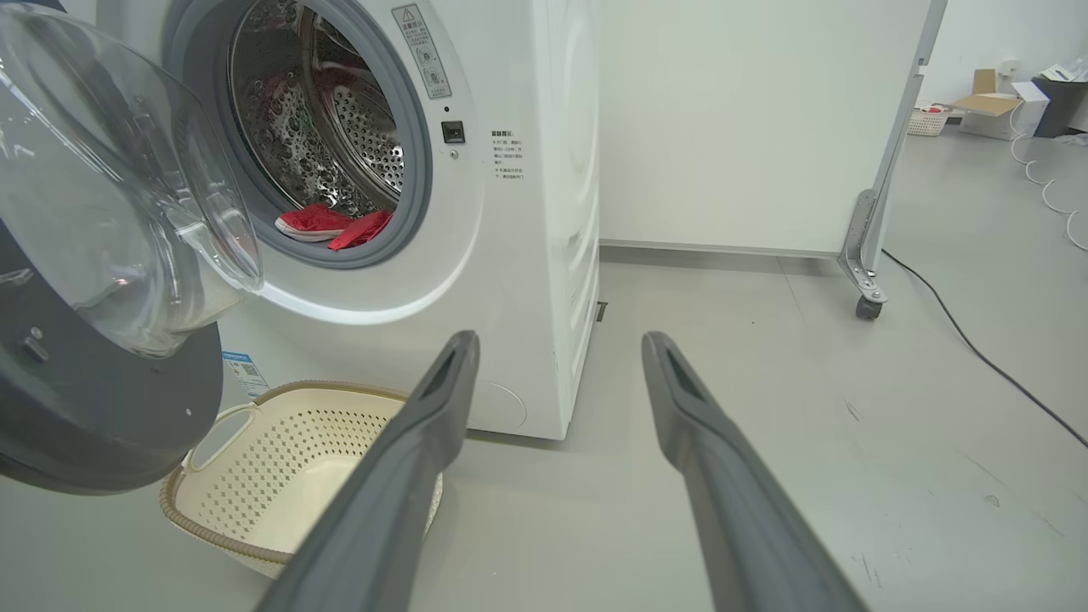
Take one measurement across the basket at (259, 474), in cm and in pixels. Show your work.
Actual size ≈ 21.5 cm
Edges: (209, 543), (328, 382)
Apparent size = √((328 - 209)² + (543 - 382)²) = 200 px
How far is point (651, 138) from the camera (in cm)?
85.5
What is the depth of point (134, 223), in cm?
26.5
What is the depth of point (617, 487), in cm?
53.4
